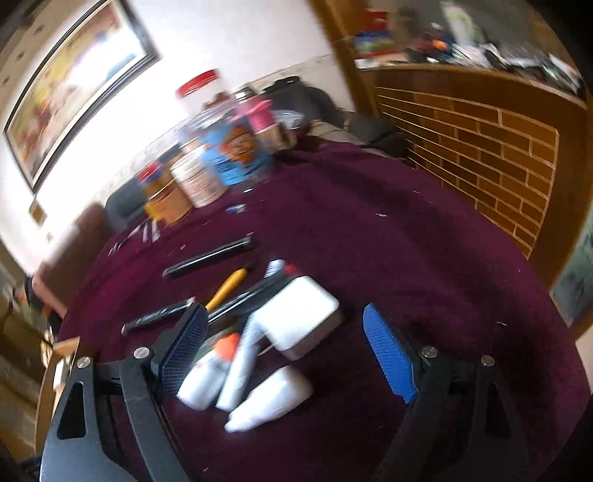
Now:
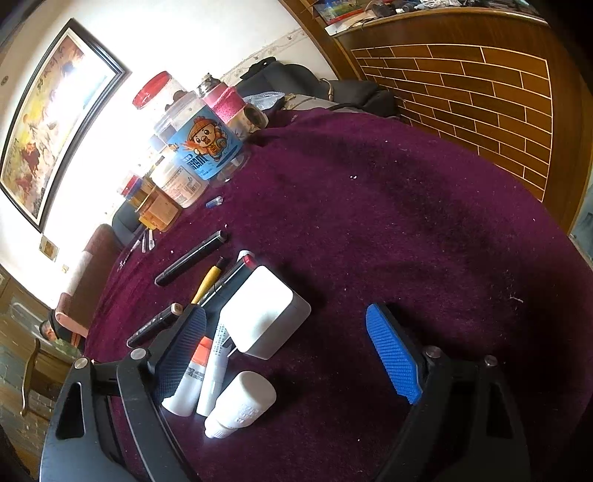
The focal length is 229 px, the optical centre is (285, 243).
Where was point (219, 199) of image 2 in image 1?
[241, 207]
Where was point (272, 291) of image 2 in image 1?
[314, 299]
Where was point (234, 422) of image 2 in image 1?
[269, 413]
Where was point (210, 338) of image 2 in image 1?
[236, 338]
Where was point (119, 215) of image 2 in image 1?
[115, 197]
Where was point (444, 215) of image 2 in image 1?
[454, 258]
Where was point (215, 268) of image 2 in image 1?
[241, 271]
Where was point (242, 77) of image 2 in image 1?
[265, 89]
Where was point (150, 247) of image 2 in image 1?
[154, 237]
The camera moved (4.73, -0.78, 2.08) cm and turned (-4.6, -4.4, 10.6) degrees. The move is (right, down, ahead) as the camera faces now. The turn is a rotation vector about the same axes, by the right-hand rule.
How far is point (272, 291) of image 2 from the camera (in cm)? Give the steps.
In image 1: (314, 299)
Lens distortion: small
Without the rotation = (314, 299) rotated by (4.6, 4.4, -10.6) degrees = (340, 273)
Disparity in x = 340 − 272 = 68 px
Pixels from centre = 340 − 285 = 55 px
Depth = (focal length × move right − pixels from centre × move ahead) ÷ disparity = (229 × 4.73 − 55 × 2.08) ÷ 68 = (1083.17 − 114.4) ÷ 68 = 968.77 ÷ 68 = 14.2 cm
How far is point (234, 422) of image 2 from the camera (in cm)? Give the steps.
In image 1: (269, 413)
Lens distortion: too large to triangulate
Estimated depth ≈ 10.0 cm
